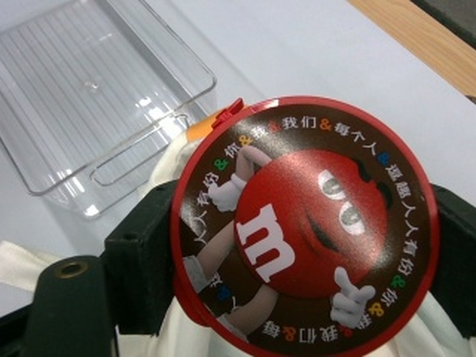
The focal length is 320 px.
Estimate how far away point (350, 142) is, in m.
0.074
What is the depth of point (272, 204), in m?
0.072
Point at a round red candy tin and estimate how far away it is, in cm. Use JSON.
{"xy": [305, 219], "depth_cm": 7.2}
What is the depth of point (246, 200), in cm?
7.2
